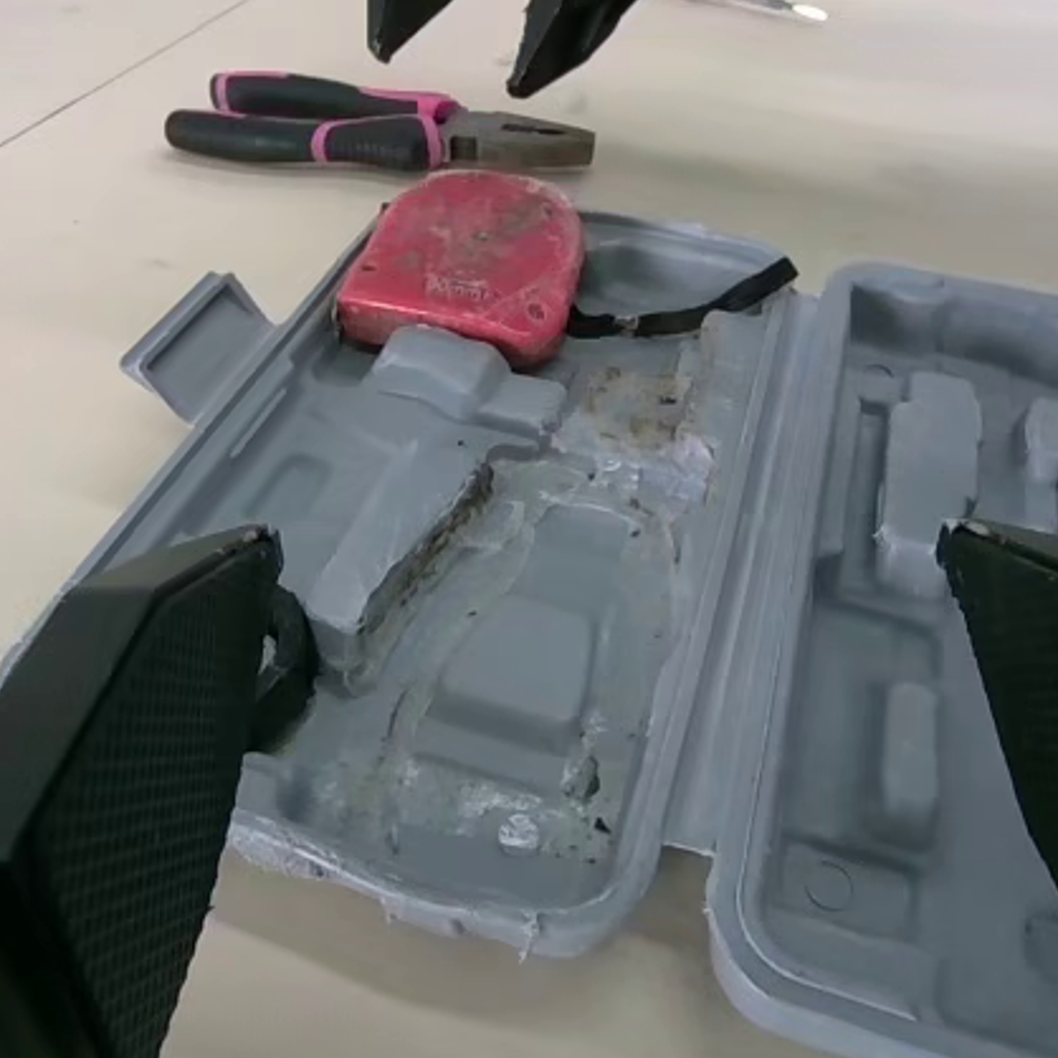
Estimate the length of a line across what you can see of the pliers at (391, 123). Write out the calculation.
Physical size ≈ 15.4 cm
Endpoints: (174, 113), (593, 134)
Size in the image = √((593 − 174)² + (134 − 113)²) = 420 px
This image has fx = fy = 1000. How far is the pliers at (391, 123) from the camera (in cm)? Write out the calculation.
Depth = focal length × physical size ÷ size in the image = 1000 × 15.4 ÷ 420 = 36.7 cm
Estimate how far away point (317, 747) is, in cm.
17.9
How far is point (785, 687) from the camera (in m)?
0.175
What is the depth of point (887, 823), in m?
0.165
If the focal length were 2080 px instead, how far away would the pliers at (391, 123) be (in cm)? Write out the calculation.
Depth = focal length × physical size ÷ size in the image = 2080 × 15.4 ÷ 420 = 76.3 cm
